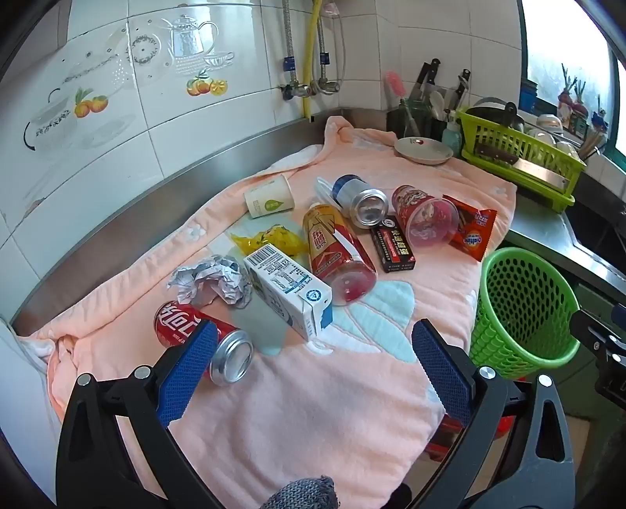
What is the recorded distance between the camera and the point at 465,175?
21.01 inches

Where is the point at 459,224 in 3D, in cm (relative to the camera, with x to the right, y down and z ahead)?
(23.3, -4.6, 33.8)

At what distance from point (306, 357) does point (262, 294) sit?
9.6cm

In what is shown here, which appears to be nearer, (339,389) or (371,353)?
(339,389)

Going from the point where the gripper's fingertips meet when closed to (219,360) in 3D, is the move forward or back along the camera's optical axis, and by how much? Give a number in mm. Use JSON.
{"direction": "forward", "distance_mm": 59}

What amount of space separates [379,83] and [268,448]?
0.893 m

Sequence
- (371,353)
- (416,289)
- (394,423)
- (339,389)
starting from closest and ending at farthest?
(394,423) < (339,389) < (371,353) < (416,289)

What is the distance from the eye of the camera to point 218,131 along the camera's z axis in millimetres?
444

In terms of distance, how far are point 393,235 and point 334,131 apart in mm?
498

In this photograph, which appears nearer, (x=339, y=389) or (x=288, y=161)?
(x=339, y=389)

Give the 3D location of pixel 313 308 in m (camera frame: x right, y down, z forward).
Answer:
(-0.001, 0.053, 0.226)

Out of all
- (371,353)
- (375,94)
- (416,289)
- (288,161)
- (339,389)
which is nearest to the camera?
(339,389)

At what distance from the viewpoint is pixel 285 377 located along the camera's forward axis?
0.230m

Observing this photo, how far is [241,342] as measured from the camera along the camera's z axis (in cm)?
21.4

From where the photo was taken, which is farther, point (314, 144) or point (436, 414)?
point (314, 144)

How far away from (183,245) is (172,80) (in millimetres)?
319

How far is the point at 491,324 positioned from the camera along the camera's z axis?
0.284 metres

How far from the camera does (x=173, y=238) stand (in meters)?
0.394

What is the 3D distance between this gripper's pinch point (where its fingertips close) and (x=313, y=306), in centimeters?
9.6

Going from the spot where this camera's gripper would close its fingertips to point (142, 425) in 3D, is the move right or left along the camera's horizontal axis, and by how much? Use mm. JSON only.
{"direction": "left", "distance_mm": 47}

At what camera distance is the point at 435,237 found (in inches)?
13.88

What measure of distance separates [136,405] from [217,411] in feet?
0.657

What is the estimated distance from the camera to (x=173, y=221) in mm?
412

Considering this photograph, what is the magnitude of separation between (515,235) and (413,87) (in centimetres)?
70.2

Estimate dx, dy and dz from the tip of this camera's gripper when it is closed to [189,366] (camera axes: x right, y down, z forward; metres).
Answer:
(-0.050, 0.011, -0.050)

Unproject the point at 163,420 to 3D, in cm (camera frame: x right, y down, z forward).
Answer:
(-5.0, 5.5, 5.3)

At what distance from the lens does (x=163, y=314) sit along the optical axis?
0.220m
